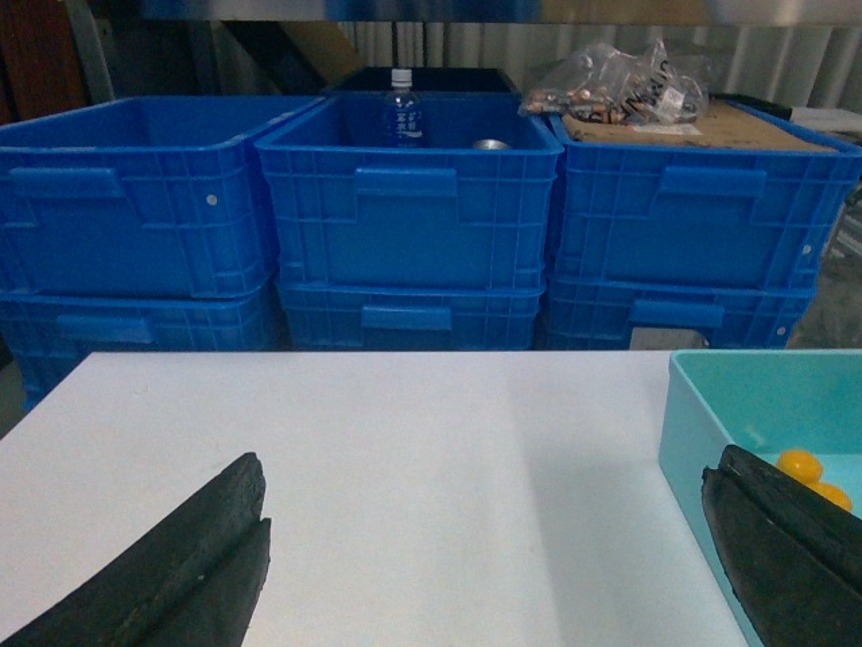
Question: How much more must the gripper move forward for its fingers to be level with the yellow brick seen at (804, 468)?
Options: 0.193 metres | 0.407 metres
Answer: 0.193 metres

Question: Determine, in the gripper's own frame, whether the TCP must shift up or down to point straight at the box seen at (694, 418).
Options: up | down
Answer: down

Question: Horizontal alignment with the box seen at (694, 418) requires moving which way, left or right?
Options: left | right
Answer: right

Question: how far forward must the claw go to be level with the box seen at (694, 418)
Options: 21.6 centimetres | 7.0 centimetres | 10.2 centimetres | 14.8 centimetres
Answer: 21.6 centimetres

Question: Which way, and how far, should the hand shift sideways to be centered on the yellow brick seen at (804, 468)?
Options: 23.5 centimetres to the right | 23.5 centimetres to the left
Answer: 23.5 centimetres to the right

